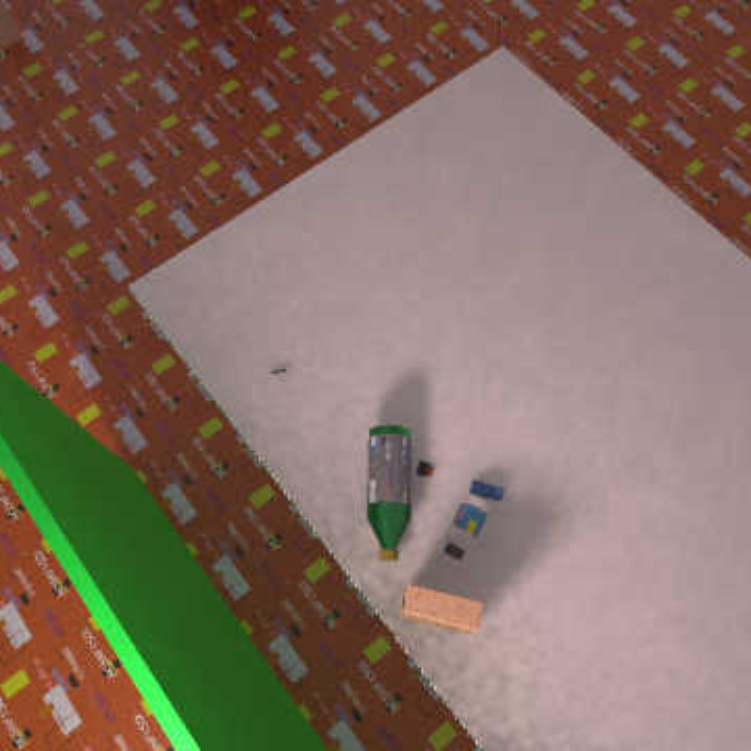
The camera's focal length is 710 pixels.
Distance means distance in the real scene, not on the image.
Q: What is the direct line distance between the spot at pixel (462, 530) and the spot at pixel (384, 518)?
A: 12 cm
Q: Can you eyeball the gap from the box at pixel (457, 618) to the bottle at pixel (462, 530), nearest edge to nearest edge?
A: 7 cm
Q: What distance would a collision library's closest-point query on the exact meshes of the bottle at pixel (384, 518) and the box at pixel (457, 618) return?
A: 5 cm
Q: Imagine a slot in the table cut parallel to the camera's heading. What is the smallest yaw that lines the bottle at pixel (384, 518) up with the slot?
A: 0°
